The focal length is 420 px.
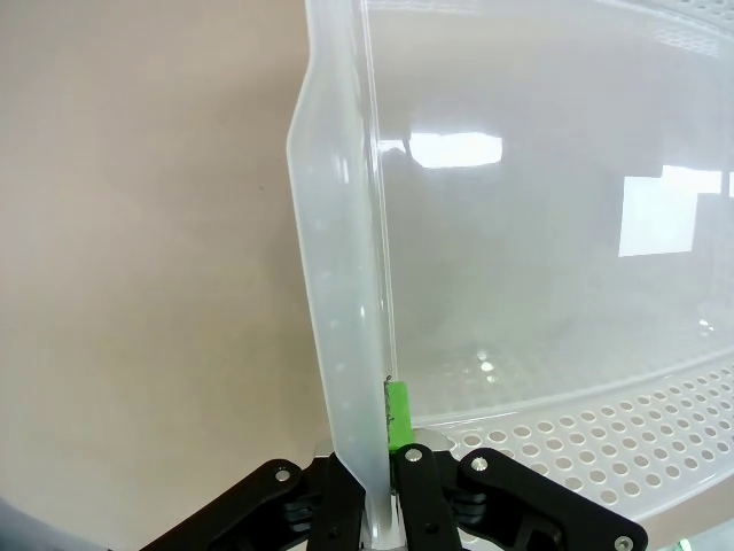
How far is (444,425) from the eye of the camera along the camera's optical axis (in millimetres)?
195

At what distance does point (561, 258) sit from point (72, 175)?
0.244m

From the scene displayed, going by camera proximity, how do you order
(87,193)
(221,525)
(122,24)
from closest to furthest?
(221,525), (122,24), (87,193)

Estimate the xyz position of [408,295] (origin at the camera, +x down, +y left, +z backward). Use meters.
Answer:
(0.006, -0.019, -0.183)

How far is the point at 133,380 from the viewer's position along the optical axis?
21.0cm

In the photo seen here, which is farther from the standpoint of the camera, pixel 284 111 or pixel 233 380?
pixel 233 380

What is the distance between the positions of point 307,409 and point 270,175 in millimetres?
118

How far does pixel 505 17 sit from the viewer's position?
139 mm

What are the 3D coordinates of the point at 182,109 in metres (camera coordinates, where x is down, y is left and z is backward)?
(-0.075, 0.080, -0.159)

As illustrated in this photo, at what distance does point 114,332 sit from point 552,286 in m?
0.229

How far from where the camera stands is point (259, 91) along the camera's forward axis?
0.156 m

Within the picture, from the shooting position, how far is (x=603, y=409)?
0.183 metres

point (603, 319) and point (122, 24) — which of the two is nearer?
point (122, 24)

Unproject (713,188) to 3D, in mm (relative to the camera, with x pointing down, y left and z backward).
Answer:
(-50, -189, -165)

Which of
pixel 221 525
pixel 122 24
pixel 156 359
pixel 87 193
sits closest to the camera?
pixel 221 525

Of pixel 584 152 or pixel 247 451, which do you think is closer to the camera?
pixel 584 152

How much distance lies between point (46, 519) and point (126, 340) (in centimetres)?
31.0

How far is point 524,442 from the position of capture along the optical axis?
0.566 feet

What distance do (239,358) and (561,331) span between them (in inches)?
6.37

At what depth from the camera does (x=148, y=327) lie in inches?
7.75

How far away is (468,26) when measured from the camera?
0.464 feet

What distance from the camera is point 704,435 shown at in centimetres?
14.7

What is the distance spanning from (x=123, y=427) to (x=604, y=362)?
291 mm
